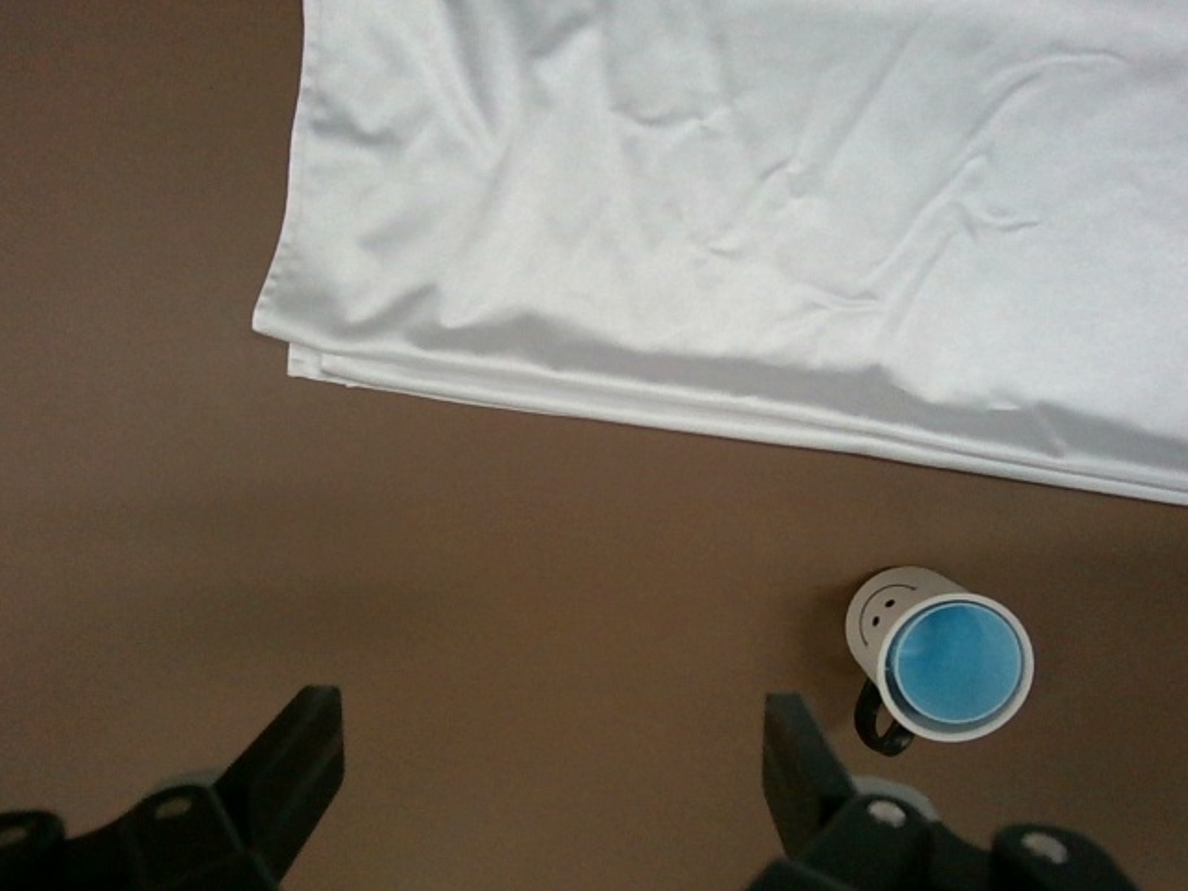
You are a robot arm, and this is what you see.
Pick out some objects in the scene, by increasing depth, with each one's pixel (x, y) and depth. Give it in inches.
- white mug: [940, 659]; 18.1 in
- white cloth: [942, 232]; 19.4 in

